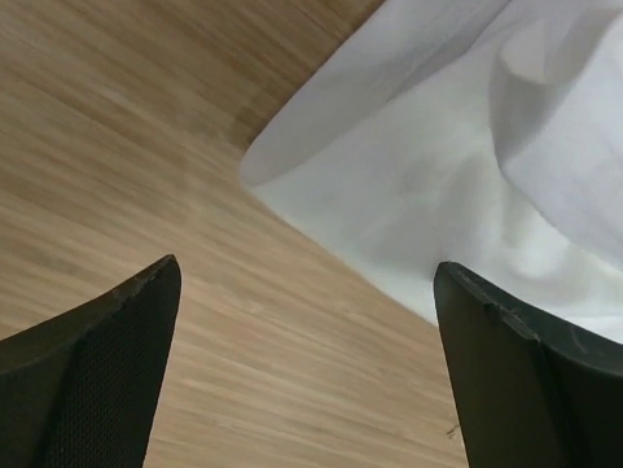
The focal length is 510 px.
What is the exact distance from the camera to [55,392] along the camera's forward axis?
0.261 feet

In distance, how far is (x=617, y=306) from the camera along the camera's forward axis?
205mm

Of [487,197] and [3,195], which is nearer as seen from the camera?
[3,195]

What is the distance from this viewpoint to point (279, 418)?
24.6cm

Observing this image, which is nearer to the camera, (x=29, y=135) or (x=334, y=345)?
(x=29, y=135)

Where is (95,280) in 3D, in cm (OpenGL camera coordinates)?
(-7.3, -1.6, -17.5)

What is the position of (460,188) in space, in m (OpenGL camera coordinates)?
(0.049, 0.015, -0.167)

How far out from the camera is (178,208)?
0.161 meters

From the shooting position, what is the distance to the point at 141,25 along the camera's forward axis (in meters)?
0.124

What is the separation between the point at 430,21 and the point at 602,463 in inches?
4.33

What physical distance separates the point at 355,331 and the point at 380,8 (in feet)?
0.423

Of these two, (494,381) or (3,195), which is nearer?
(494,381)

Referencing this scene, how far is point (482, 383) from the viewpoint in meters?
0.110

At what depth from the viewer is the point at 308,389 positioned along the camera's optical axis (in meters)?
0.234

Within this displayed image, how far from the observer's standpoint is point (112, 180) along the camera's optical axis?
0.151 metres

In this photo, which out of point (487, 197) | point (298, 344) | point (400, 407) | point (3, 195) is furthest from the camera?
point (400, 407)

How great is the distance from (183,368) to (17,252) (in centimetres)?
8.1

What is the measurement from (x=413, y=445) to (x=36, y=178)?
23.3cm

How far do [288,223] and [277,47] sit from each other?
0.059m

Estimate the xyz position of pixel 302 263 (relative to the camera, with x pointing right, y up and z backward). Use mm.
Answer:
(-3, -11, -183)

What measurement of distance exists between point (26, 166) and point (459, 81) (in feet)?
0.413

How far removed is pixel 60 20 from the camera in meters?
0.121

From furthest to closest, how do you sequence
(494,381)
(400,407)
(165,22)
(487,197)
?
(400,407) > (487,197) > (165,22) > (494,381)
